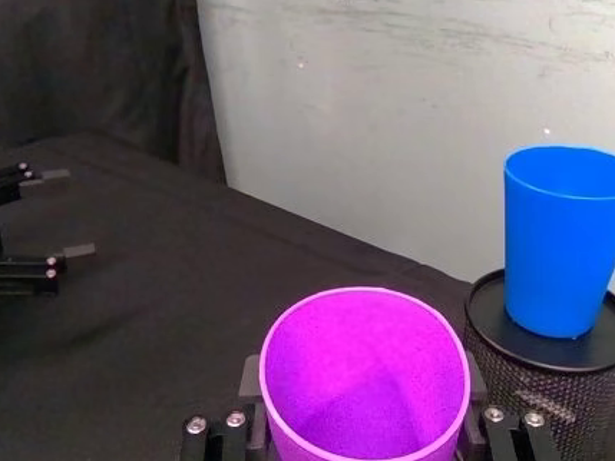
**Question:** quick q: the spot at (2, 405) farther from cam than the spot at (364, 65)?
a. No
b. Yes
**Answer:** a.

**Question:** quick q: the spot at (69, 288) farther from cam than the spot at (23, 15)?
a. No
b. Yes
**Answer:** a.

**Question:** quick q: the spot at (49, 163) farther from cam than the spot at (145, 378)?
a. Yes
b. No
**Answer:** a.

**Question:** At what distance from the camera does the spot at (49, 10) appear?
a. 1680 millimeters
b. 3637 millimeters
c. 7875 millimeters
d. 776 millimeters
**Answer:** d.

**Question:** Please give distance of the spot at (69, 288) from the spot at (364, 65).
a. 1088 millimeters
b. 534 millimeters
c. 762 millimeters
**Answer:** b.

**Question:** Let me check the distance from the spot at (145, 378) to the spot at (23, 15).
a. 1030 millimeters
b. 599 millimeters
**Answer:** b.

